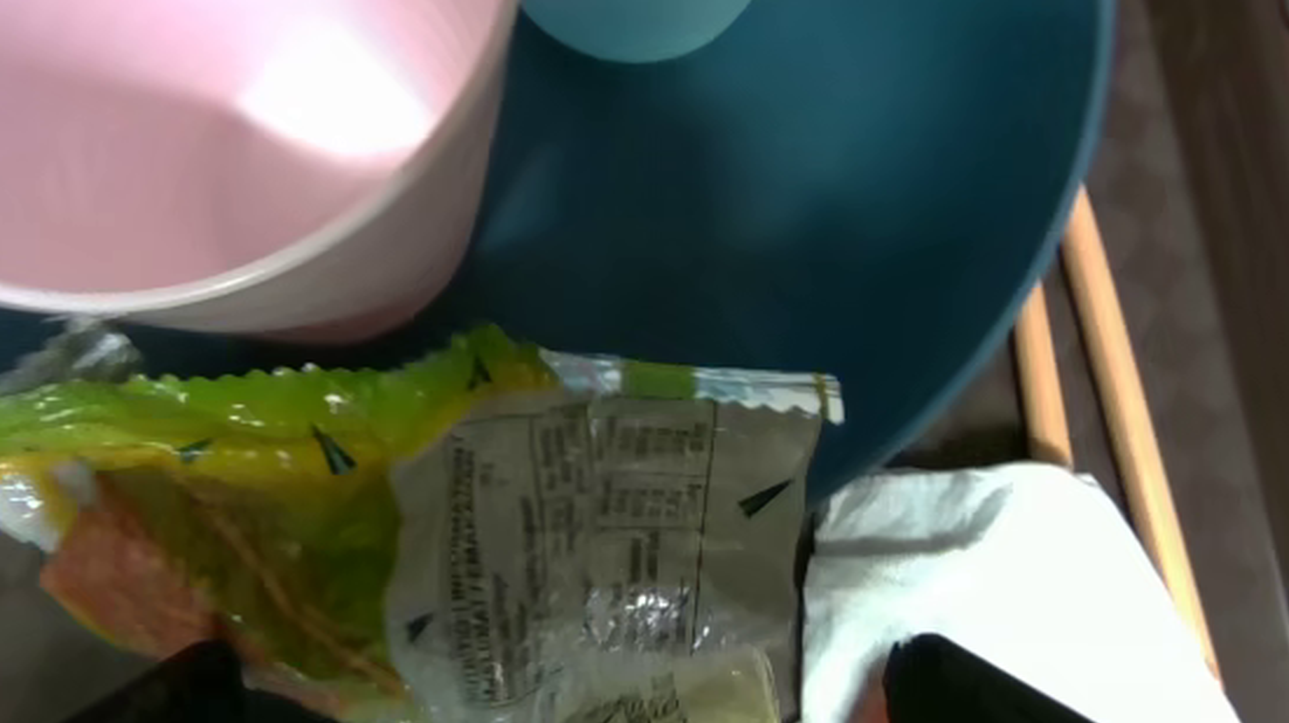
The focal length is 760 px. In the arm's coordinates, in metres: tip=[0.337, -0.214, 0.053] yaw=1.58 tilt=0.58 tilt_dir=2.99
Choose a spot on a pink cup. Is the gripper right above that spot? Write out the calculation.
Pink cup: pixel (232, 143)
Spot straight below the gripper: (562, 679)
Offset right in the image ≈ -0.062 m
Offset up in the image ≈ 0.093 m
Image right, in the arm's axes = (cos(yaw), sin(yaw)) = (cos(1.58), sin(1.58)) = (-0.009, 1.000)
Image up, in the arm's axes = (-sin(yaw), cos(yaw)) = (-1.000, -0.009)
Move = offset right × image right + offset up × image up = -0.062 × (-0.009, 1.000) + 0.093 × (-1.000, -0.009) = (-0.092, -0.063) m
Goal = tip + move = (0.337, -0.214) + (-0.092, -0.063) = (0.245, -0.277) m
Length of the move = √((-0.092)² + (-0.063)²) = 0.112 m
Lined up (within 0.02 m)? 0.112 ≥ 0.02, so no
